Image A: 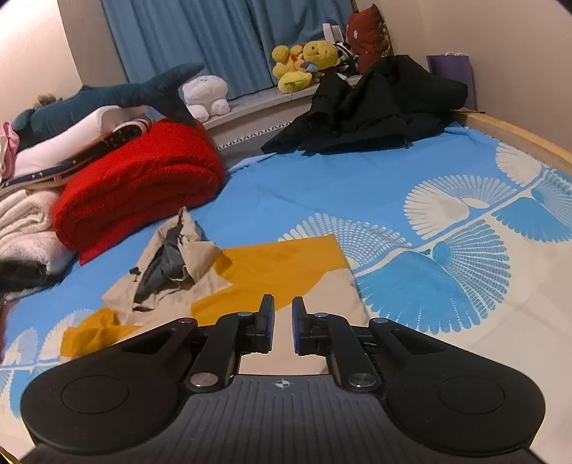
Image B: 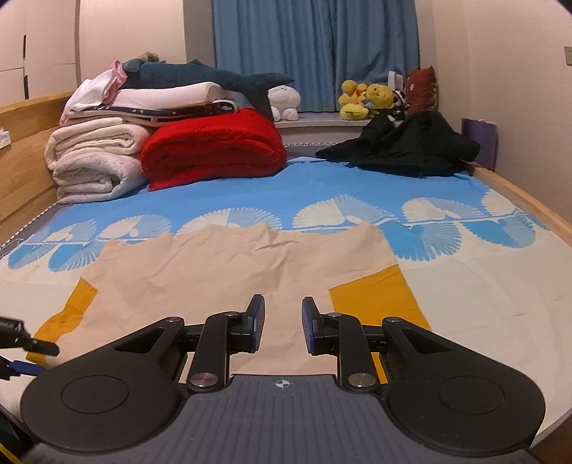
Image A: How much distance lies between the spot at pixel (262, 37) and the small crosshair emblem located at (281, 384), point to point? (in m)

Approximately 1.984 meters

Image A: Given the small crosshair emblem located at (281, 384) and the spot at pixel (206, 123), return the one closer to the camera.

The small crosshair emblem located at (281, 384)

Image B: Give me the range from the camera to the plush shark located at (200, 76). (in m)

Approximately 0.981 meters

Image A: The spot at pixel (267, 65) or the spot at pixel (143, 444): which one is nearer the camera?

The spot at pixel (143, 444)

